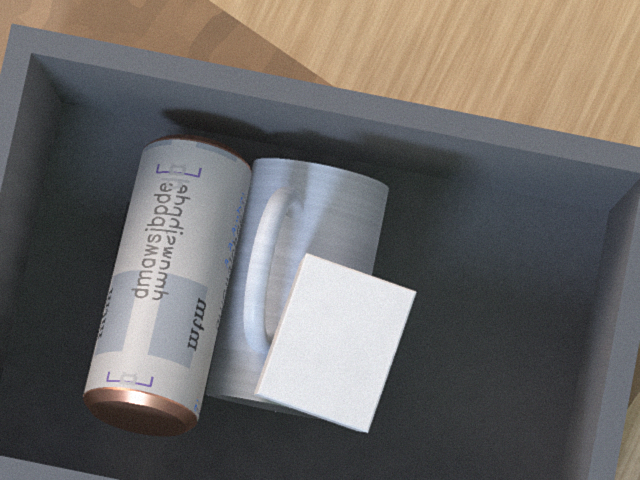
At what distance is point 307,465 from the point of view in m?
1.067

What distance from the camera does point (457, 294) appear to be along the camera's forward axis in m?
1.078

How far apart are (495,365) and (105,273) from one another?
0.647ft

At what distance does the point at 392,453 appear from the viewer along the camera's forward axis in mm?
1068

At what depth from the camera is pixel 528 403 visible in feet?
3.514

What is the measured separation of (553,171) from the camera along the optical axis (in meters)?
1.006

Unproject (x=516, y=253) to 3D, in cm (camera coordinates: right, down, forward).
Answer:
(9.7, 0.7, 108.0)

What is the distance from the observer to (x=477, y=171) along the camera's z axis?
1.046m

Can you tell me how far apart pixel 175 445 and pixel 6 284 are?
117mm

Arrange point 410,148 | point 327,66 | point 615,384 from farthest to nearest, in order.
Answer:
point 327,66 → point 410,148 → point 615,384

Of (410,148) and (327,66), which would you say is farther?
(327,66)

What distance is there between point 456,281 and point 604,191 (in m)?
0.093

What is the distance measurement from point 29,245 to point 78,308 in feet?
0.129

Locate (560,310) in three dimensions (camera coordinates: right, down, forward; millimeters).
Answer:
(118, 35, 1077)

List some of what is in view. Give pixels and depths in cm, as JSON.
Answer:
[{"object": "box", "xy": [335, 343], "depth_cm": 94.1}]

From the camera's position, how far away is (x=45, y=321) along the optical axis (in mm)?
1076

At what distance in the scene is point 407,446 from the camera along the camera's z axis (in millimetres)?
1068

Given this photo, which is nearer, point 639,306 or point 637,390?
point 639,306
